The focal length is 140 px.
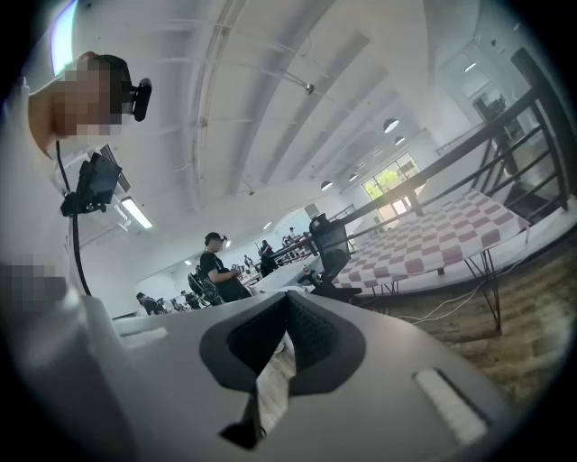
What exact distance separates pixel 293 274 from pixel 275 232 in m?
5.357

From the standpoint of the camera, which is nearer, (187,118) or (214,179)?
(187,118)

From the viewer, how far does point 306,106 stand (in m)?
3.170

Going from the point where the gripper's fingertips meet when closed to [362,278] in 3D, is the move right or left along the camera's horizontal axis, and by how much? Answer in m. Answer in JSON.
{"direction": "right", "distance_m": 0.484}

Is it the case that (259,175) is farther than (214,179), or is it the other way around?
(259,175)

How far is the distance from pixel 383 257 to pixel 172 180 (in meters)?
4.412

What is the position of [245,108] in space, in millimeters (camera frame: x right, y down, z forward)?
(-948, -2641, 2411)

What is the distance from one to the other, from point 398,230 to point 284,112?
12.938 ft

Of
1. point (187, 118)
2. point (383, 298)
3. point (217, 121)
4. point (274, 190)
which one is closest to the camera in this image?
point (383, 298)

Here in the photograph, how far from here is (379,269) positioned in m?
0.693

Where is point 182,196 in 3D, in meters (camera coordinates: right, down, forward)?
(-3.234, -0.945, 3.529)

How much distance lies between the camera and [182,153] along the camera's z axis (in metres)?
2.443

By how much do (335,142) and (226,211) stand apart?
17.625 ft

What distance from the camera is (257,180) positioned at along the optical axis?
17.654 feet

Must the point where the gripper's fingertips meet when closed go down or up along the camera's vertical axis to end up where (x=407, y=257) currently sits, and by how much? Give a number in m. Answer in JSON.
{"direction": "down", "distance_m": 0.109}

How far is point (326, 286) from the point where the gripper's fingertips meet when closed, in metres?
1.532

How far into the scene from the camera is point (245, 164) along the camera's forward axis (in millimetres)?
3854

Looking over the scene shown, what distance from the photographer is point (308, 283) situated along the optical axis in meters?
1.591

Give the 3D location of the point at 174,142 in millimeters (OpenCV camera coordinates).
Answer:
(-2366, -1770, 2073)

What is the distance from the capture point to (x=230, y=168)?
3.905 meters

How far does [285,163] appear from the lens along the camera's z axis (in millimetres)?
5213

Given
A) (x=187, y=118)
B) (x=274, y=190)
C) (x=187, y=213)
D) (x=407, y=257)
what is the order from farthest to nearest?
(x=274, y=190) > (x=187, y=213) > (x=187, y=118) > (x=407, y=257)

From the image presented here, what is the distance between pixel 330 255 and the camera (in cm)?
157.8

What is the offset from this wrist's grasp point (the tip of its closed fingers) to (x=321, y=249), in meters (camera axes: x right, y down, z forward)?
(0.427, 0.230, 1.582)

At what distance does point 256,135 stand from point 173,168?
7.231 ft

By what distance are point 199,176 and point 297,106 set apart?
10.688 feet

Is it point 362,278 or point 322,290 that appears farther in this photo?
point 322,290
